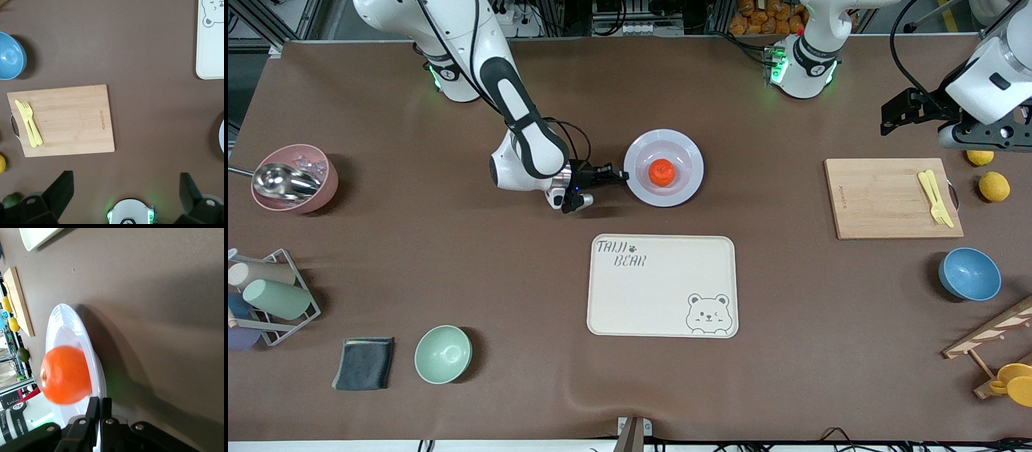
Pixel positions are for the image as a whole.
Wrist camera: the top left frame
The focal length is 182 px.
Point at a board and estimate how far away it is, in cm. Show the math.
Pixel: (67, 118)
Opposite edges: (12, 126), (110, 118)
Apparent size = sqrt((110 - 12)**2 + (126 - 118)**2) = 98 px
Real size ~ 35.3 cm
Depth = focal length * real size / apparent size = 182 * 35.3 / 98 = 65.6 cm
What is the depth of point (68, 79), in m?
0.586
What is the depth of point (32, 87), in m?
0.594
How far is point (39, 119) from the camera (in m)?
0.611
